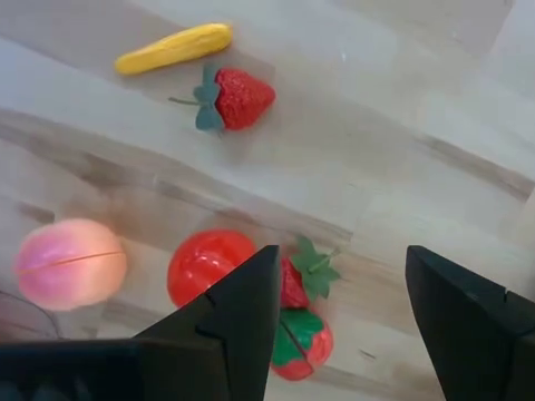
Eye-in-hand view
Aligning the claw with the strawberry @ (234, 96) in the gripper frame takes 5.3cm to the left and 4.0cm up.
Horizontally, the red tomato @ (214, 251) is offset from the gripper to the left.
From the viewpoint of this photo, the red tomato @ (214, 251) is 20.0cm away.
